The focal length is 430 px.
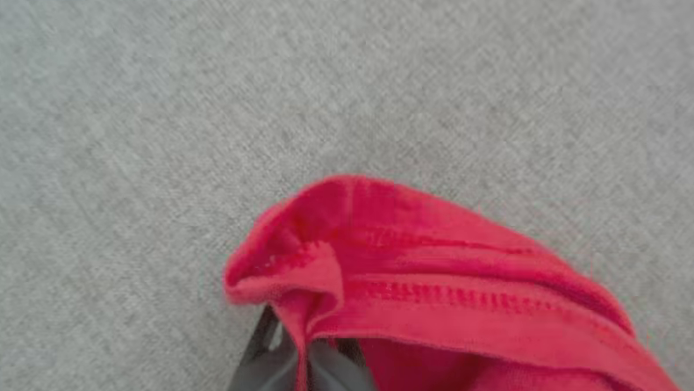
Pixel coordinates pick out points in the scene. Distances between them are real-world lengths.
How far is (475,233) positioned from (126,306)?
88mm

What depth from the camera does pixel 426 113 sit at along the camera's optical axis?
12.3cm

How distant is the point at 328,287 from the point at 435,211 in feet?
0.111

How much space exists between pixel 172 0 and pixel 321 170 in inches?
2.56

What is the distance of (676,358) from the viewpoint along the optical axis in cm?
11.8

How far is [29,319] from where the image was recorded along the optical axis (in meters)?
0.102

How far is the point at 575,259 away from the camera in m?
0.120

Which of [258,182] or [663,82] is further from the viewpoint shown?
[663,82]

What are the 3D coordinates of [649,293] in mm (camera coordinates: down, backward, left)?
(27, -121, -82)

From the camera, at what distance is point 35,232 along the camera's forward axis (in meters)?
0.106

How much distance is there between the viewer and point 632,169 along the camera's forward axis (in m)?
0.128

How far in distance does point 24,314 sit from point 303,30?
10.7cm

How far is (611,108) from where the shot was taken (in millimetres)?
131

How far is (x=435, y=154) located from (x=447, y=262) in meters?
0.037

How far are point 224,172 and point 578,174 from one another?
0.097 metres

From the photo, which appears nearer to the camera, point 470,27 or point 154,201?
point 154,201

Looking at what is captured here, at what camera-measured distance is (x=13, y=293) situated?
0.338 ft

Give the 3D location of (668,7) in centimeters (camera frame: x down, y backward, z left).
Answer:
(-5.8, -14.5, -10.0)

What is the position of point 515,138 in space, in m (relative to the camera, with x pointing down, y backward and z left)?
(-0.015, -0.125, -0.046)

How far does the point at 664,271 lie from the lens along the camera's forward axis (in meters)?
0.123
